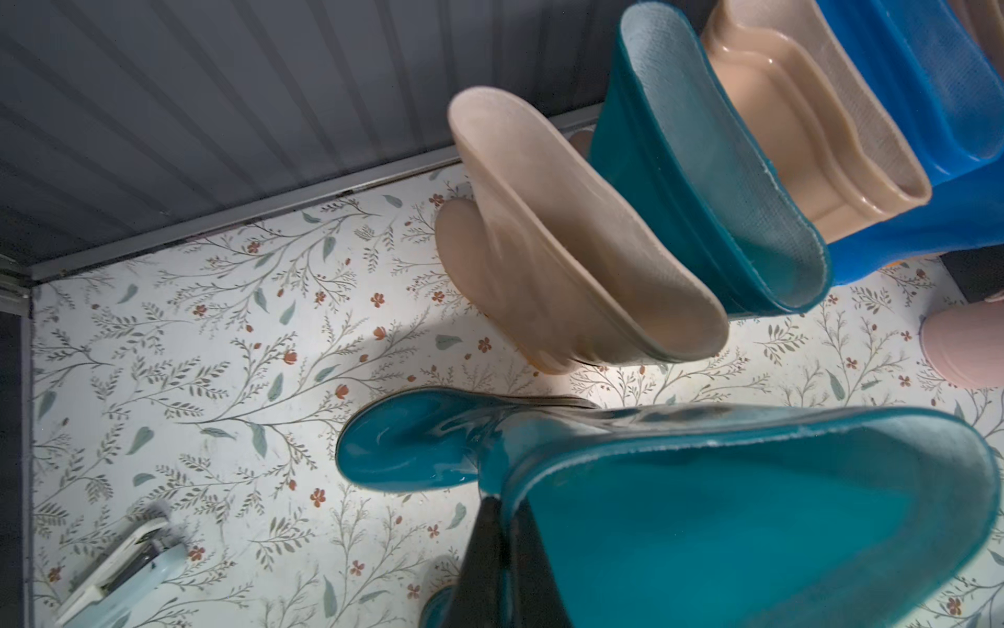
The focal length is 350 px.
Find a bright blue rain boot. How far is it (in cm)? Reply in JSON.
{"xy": [674, 149], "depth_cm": 17.2}
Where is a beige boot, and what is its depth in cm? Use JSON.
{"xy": [552, 256], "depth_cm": 17.1}
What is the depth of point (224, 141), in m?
0.39
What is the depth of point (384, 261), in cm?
44.2
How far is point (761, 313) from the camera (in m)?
0.17
